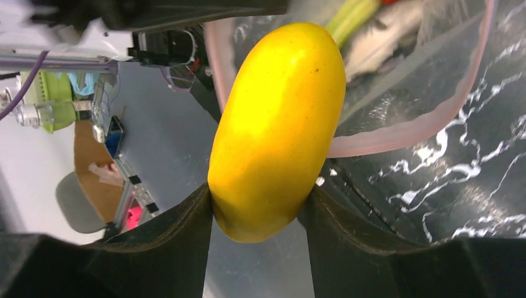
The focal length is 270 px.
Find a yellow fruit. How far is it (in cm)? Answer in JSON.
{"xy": [278, 121], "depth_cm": 9.8}
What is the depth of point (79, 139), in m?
1.206
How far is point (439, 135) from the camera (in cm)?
32.3
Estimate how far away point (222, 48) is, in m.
0.149
